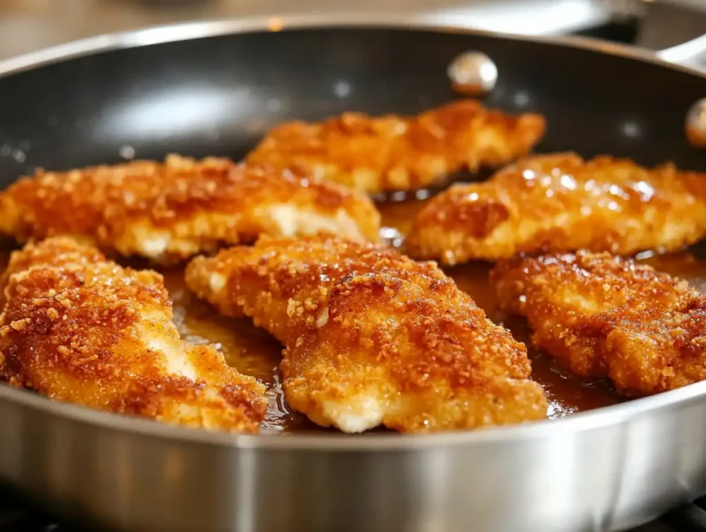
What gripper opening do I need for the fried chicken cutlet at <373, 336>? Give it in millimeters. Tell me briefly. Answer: 52mm or so.
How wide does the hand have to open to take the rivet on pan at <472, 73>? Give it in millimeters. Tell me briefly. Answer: 21mm or so.
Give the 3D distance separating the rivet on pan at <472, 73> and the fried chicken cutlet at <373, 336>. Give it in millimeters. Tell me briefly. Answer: Straight line: 201mm.
